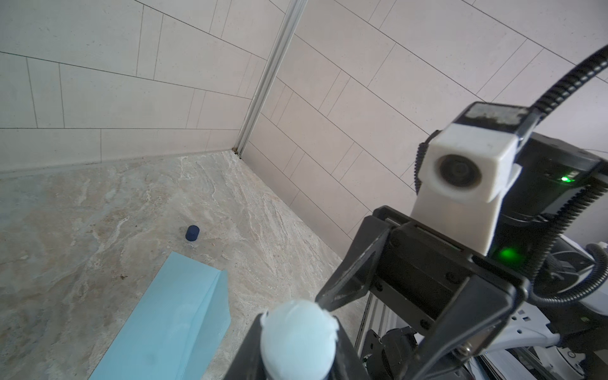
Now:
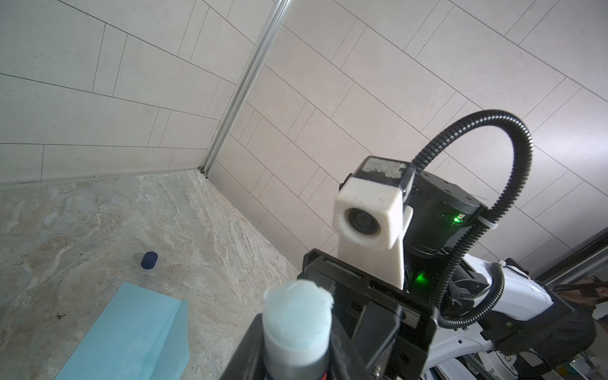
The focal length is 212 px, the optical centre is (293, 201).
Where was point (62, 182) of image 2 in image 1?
[117, 162]
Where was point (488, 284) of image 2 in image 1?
moved
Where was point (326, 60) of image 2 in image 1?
[363, 21]
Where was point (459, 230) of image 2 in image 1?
moved
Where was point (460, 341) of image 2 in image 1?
[519, 331]
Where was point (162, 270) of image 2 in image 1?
[204, 243]
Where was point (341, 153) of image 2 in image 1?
[378, 126]
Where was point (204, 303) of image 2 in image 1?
[242, 274]
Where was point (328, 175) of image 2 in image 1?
[363, 151]
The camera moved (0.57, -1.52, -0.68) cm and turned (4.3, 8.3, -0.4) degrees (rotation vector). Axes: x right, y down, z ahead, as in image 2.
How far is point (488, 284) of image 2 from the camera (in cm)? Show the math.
Match in image 1: it moved, so can't triangulate
Depth by eye ~ 25.5 cm
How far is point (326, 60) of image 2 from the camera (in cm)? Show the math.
Match in image 1: (363, 21)
Lens distortion: small, but non-square pixels can throw off triangulation
Depth by eye ~ 66.0 cm
